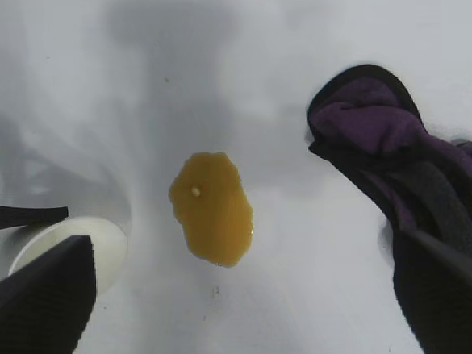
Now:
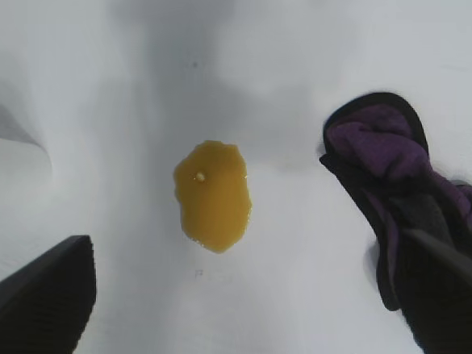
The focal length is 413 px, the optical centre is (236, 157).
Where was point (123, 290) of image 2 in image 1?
[144, 322]
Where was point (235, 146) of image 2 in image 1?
[223, 153]
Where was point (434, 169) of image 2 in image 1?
[430, 133]
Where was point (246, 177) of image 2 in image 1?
[240, 182]
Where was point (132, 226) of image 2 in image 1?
[139, 255]
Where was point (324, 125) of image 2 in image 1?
[307, 111]
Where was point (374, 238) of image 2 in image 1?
[384, 218]
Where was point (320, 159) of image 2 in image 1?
[310, 148]
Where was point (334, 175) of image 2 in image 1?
[328, 161]
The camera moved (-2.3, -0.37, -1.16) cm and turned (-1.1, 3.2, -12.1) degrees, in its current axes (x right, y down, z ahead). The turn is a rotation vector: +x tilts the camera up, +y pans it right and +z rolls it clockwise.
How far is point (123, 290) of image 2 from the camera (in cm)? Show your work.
Match in image 1: (144, 322)
Lens distortion: small
With the camera's turn undone = (144, 322) rotated by (1.1, -3.2, 12.1) degrees = (88, 290)
Shift in x = 88 - 123 = -35 px
Pixels from centre = 88 - 236 = -148 px
Depth = (focal length * move right - pixels from centre * move ahead) / shift = (413 * (-2.3) - (-148) * (-1.16)) / (-35) = (-949.9 - 171.68) / (-35) = -1121.58 / (-35) = 32.0 cm
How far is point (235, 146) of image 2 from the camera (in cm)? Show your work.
Match in image 1: (223, 153)
Lens distortion: small
With the camera's turn undone = (223, 153) rotated by (1.1, -3.2, 12.1) degrees = (202, 140)
Shift in x = 202 - 235 = -33 px
Pixels from centre = 202 - 236 = -34 px
Depth = (focal length * move right - pixels from centre * move ahead) / shift = (413 * (-2.3) - (-34) * (-1.16)) / (-33) = (-949.9 - 39.44) / (-33) = -989.34 / (-33) = 30.0 cm
